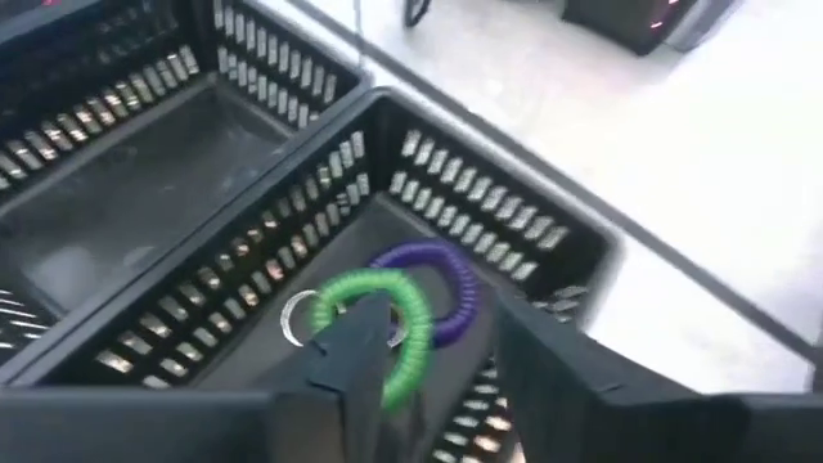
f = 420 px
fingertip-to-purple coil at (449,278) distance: 3 in
